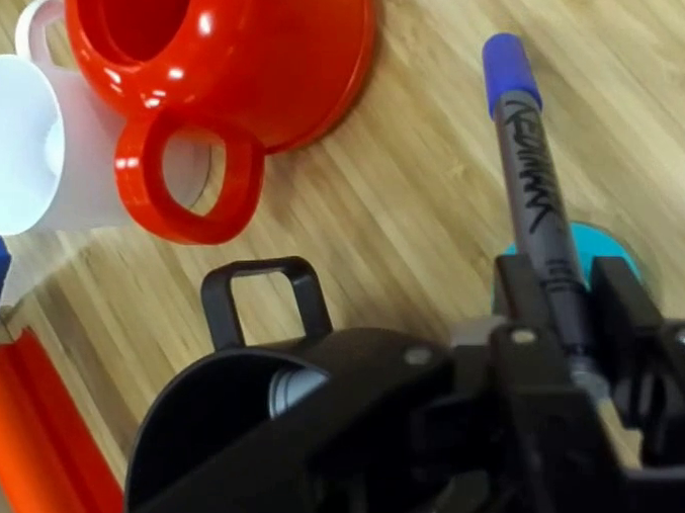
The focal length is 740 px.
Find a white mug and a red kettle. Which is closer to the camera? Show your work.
White mug: at (35, 130), depth ~ 32.8 cm
Red kettle: at (220, 18), depth ~ 24.3 cm
Comparison: 24.3 < 32.8
Answer: red kettle
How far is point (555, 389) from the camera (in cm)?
10.5
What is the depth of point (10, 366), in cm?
42.9
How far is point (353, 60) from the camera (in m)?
0.297
